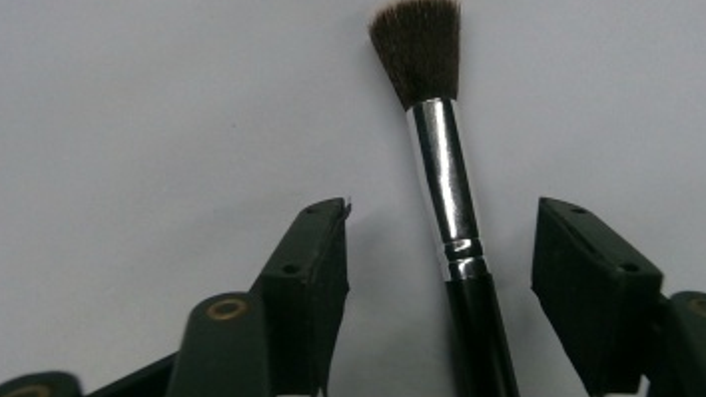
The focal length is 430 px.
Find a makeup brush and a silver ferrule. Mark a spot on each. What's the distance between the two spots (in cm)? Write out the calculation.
Makeup brush: pixel (413, 28), depth ≈ 10.9 cm
Silver ferrule: pixel (433, 114), depth ≈ 11.5 cm
Difference across the image ≈ 2.1 cm
Depth difference = 11.5 − 10.9 = 0.6 cm
Total distance = √(difference across the image² + depth difference²) = √(2.1² + 0.6²) = 2.2 cm
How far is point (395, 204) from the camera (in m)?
0.118
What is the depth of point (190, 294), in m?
0.116
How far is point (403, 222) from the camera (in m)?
0.117
